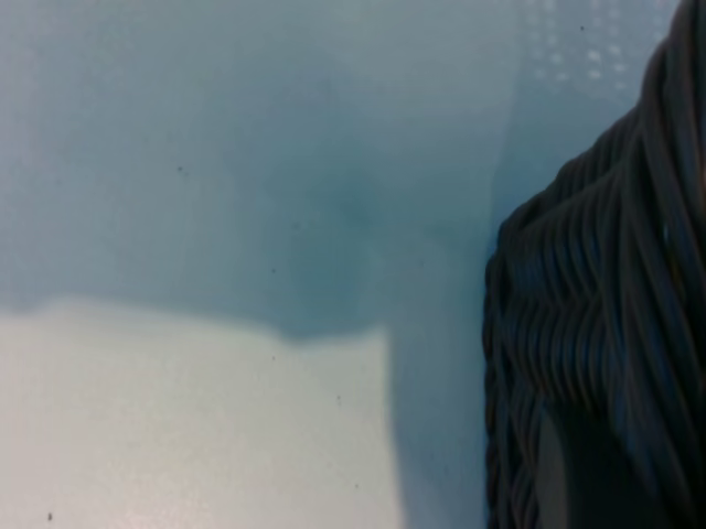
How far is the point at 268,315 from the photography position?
16.1cm

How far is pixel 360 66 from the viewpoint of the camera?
16.7cm

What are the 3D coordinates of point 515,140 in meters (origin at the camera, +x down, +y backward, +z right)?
(-0.034, -0.180, 0.049)

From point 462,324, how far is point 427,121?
0.063 meters

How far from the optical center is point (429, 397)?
175 mm

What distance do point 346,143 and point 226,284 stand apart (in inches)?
2.10

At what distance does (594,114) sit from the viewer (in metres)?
0.187

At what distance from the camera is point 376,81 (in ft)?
0.552

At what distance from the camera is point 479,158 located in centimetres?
17.7

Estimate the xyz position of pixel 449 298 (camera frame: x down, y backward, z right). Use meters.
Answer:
(0.015, -0.177, 0.028)

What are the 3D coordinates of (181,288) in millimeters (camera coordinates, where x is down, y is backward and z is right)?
(10, -155, -48)

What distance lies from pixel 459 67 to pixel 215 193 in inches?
3.25

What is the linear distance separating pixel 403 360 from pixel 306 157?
0.221ft

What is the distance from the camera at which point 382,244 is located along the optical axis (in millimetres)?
171

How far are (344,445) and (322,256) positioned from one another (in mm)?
56

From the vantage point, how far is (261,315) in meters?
0.161

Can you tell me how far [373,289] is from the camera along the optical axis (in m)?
0.170

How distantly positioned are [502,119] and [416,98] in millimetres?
29
